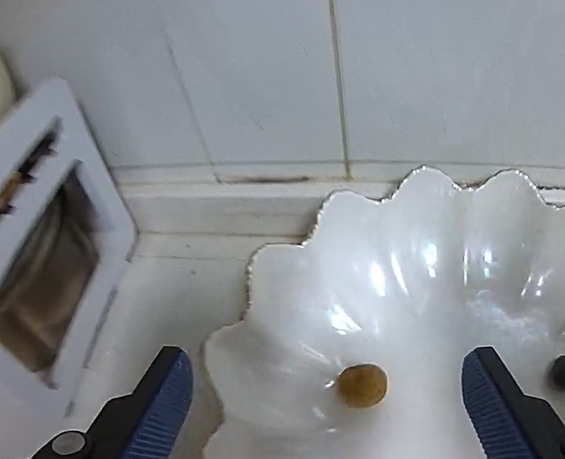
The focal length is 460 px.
Prompt: Which sits further from the lens, the spot at 208,255 or the spot at 343,435?
Response: spot at 208,255

Prompt: Which sits further from the lens, the spot at 217,337 or the spot at 150,173?
Response: spot at 150,173

Prompt: Which sits further from the lens, the spot at 28,289 or the spot at 556,449?
Response: spot at 28,289

Prompt: Tell me the distance from the viewpoint to the spot at 263,366. Give it in centimetres. Round it. Number only.
Response: 24

Prompt: Tell me the distance between the spot at 343,435 and the spot at 263,366. Give it in centimetres. Round it. Number only.
Response: 6

Prompt: Kindly provide the distance between the spot at 556,449 and the spot at 208,255. Give it in centimetres. Round it. Number only.
Response: 32

